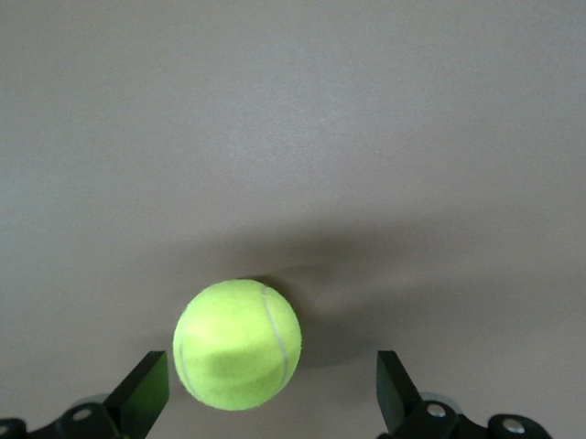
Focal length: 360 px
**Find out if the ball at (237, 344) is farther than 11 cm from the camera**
yes

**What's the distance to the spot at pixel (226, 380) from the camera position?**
It's 16.3 cm away.

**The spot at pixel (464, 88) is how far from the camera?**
Depth: 19.6 cm.

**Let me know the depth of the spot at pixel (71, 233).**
21.4 cm or so.

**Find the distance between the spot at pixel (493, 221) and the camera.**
The spot at pixel (493, 221) sits about 20.4 cm away.

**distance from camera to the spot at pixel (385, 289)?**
Maybe 21.1 cm.

